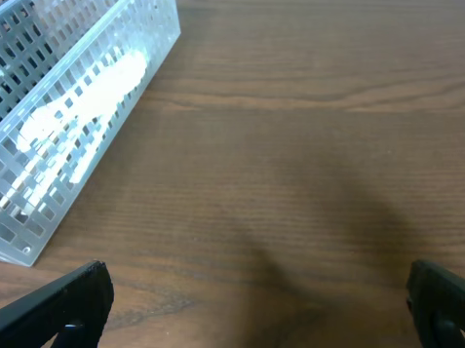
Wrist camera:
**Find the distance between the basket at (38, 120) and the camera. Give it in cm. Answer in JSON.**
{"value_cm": 20.7}

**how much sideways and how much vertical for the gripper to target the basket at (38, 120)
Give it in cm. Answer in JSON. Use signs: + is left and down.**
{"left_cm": 14.3, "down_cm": -1.6}

